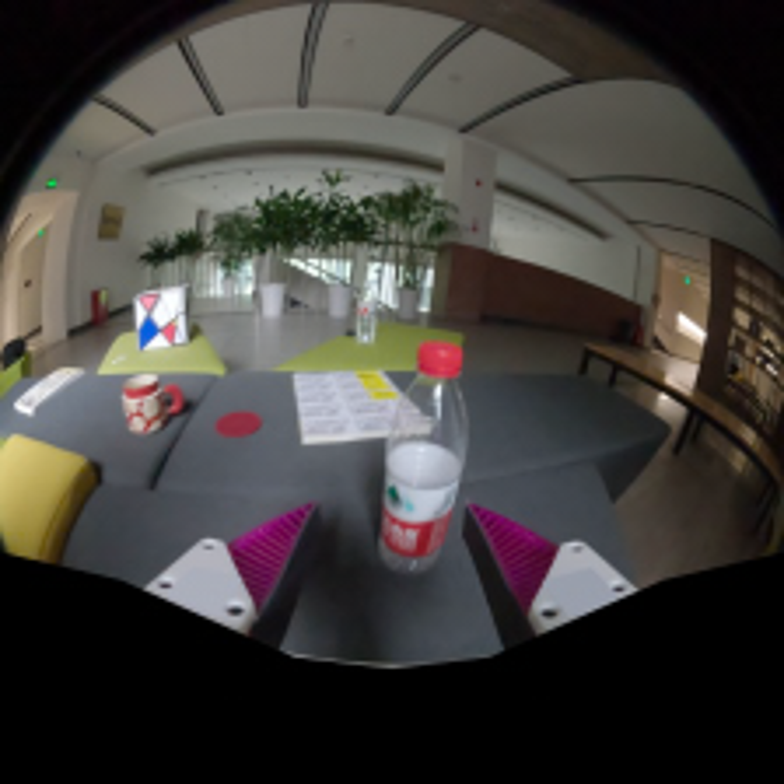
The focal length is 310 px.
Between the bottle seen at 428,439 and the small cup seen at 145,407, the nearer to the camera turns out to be the bottle.
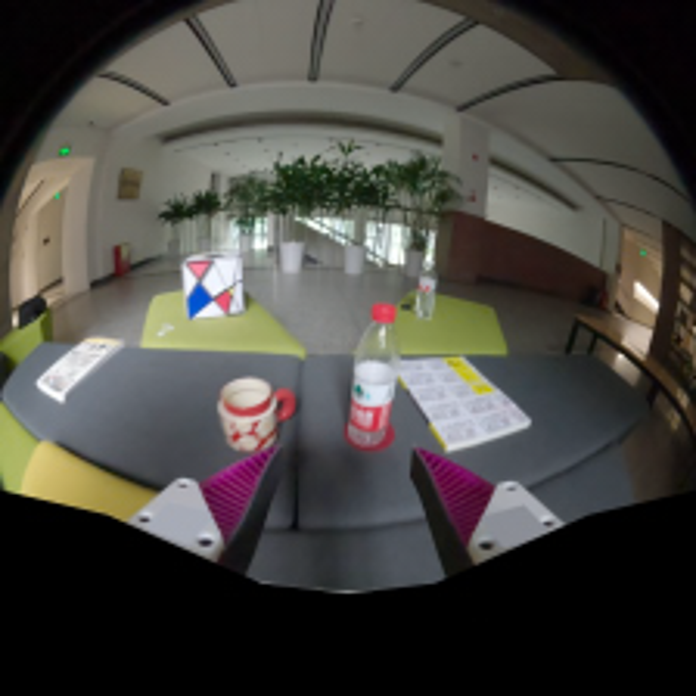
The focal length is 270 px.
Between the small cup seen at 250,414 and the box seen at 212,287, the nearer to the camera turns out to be the small cup.
